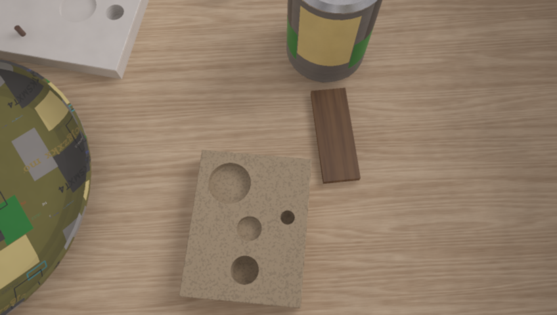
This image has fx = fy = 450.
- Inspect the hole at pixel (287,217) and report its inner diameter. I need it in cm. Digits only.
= 1
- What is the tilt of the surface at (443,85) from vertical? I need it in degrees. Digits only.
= 90
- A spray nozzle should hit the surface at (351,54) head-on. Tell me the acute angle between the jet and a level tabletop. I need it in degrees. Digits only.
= 0
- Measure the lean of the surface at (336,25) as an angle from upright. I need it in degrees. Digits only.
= 0
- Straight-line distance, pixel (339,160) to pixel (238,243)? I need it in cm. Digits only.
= 11
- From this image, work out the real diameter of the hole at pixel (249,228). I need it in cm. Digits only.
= 2
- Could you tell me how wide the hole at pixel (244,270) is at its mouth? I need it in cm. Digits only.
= 2
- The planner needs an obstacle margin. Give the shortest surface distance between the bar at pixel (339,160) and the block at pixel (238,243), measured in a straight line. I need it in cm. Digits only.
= 1
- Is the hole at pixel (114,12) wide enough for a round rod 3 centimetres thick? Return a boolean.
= false
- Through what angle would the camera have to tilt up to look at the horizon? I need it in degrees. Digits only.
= 71
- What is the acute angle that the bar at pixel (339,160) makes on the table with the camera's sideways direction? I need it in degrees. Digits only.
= 84
